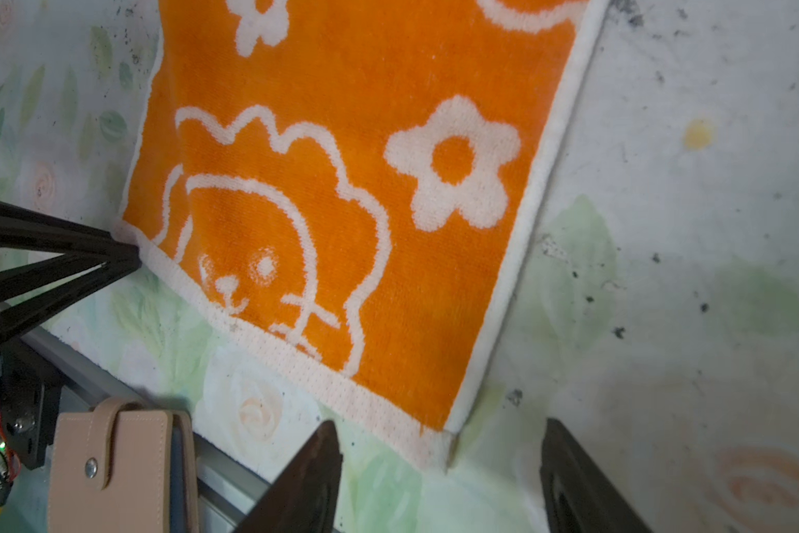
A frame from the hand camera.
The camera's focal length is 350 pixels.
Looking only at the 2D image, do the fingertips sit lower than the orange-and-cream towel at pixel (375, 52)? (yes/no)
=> yes
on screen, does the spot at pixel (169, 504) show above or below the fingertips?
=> below
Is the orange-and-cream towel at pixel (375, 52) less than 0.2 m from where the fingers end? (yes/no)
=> yes
